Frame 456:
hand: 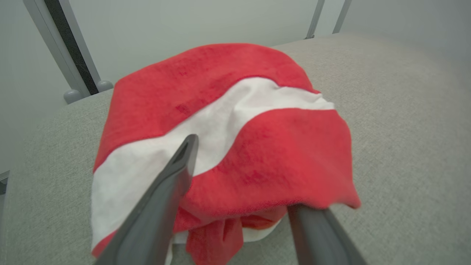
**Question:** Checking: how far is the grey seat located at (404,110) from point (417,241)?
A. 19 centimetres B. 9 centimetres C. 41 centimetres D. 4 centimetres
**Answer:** A. 19 centimetres

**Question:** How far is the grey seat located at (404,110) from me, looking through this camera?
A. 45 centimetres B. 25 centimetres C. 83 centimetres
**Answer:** B. 25 centimetres

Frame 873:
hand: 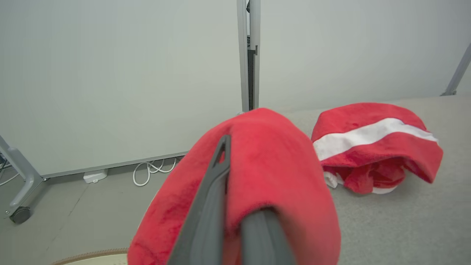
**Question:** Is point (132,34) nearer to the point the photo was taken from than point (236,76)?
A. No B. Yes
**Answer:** B. Yes

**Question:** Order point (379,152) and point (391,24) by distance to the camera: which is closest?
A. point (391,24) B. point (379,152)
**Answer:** B. point (379,152)

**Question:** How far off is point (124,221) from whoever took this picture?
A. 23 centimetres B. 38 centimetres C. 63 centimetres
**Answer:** C. 63 centimetres

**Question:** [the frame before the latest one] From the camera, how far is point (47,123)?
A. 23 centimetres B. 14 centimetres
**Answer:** A. 23 centimetres

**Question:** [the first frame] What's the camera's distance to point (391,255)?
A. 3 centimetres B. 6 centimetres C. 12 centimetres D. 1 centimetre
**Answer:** C. 12 centimetres

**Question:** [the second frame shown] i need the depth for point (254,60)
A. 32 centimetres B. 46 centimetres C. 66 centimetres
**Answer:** C. 66 centimetres

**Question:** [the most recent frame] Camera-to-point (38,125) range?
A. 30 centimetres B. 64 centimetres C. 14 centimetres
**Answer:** B. 64 centimetres

